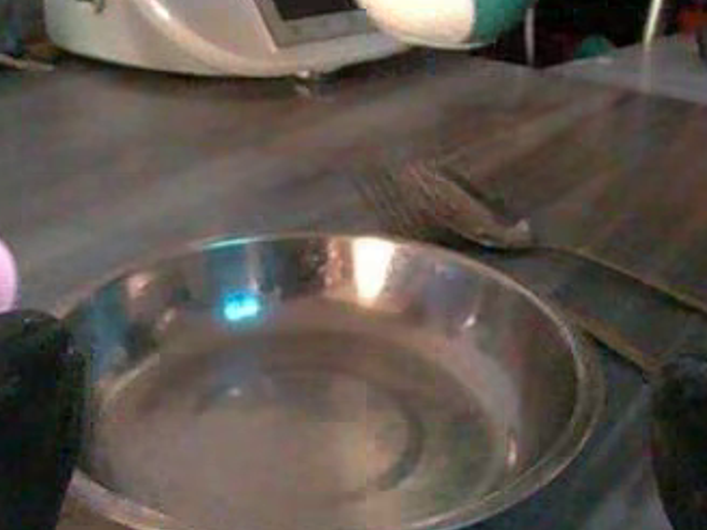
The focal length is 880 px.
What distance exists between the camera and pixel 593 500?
0.235m

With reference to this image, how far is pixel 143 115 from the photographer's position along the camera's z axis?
1.821ft

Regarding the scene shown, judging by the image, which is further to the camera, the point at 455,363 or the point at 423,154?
the point at 423,154

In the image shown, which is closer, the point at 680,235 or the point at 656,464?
the point at 656,464

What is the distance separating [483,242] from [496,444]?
139mm

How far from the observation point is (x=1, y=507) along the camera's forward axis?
74mm

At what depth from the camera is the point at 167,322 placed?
27.9 centimetres

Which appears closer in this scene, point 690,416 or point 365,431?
point 690,416

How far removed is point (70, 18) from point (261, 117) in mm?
193

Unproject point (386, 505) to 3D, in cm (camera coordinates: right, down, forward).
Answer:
(0.9, 6.4, 22.9)

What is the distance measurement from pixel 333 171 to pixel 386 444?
0.775 feet

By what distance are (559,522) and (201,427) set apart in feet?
0.339

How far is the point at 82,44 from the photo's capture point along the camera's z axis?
25.38 inches

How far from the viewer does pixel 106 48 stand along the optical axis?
62.3 cm

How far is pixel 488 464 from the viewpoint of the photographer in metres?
0.240

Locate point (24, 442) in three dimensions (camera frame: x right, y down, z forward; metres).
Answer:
(-0.031, 0.017, 0.081)

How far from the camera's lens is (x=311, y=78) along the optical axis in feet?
2.038
